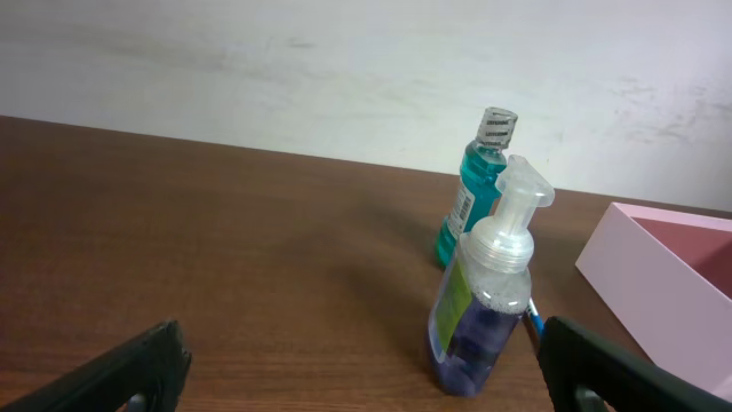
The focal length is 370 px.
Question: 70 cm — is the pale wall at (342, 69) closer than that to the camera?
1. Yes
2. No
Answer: 1. Yes

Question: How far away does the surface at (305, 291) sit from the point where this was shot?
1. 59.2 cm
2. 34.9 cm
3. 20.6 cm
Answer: 2. 34.9 cm

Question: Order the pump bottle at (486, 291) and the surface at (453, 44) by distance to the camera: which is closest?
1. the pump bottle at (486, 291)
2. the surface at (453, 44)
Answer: 1. the pump bottle at (486, 291)

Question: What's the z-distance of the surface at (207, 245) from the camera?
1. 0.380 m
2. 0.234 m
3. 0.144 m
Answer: 1. 0.380 m

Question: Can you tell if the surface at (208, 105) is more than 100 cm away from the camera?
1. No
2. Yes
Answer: 1. No

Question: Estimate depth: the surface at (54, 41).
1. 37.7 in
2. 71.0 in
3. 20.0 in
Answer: 3. 20.0 in

